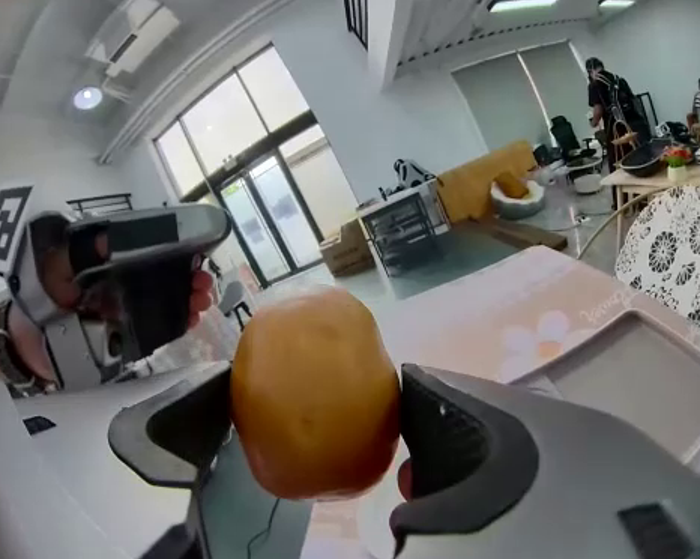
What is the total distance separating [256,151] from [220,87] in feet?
5.008

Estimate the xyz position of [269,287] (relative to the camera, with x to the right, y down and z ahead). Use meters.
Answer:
(-1.550, 0.180, 4.227)

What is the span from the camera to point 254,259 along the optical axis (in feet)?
13.613

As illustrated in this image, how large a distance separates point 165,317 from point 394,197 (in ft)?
8.183

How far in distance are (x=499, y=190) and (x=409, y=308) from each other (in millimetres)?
3498

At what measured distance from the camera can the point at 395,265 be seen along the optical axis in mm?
2637

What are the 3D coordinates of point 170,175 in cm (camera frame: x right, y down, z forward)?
(-363.1, -212.3, 343.8)

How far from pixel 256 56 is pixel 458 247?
4506 millimetres

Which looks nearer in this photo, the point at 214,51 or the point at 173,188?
the point at 214,51

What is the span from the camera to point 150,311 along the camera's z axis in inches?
4.50

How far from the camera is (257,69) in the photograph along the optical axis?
2781 mm

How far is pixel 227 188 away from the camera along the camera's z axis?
363.2 centimetres

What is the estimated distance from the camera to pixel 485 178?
307.8cm

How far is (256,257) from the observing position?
414.4 centimetres

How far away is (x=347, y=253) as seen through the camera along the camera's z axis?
10.541 ft

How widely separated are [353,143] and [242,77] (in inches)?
97.02

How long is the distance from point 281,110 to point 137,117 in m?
2.884

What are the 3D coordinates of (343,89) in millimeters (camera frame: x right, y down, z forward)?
(10, -2889, 2808)

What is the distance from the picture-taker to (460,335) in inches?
17.31

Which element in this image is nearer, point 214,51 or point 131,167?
point 214,51

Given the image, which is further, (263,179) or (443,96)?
(263,179)
